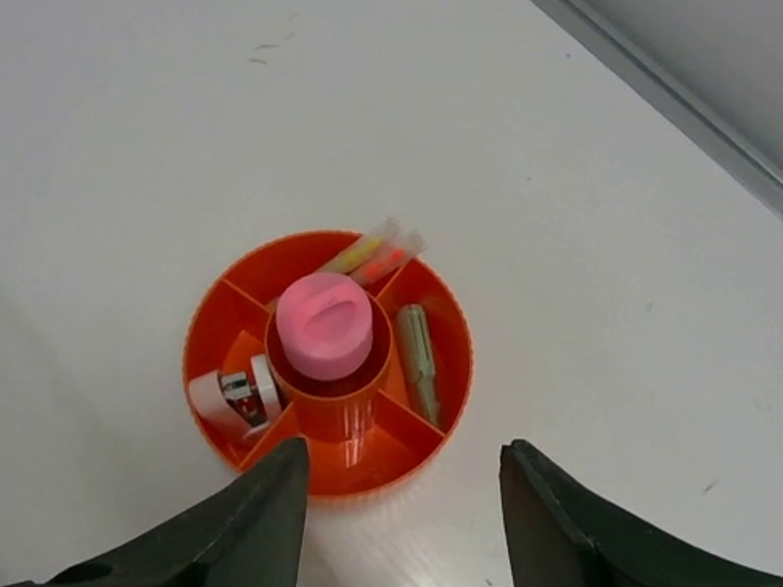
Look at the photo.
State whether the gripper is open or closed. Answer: The gripper is open.
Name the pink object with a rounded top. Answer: A pink plastic lid or cap
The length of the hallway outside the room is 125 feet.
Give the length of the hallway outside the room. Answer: 125 feet
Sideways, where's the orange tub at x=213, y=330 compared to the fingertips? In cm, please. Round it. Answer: left: 11 centimeters
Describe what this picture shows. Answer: A round orange divided organizer holding a pink-topped item and a few small objects sits on a white surface, with two dark gripper fingers at the bottom of the view.
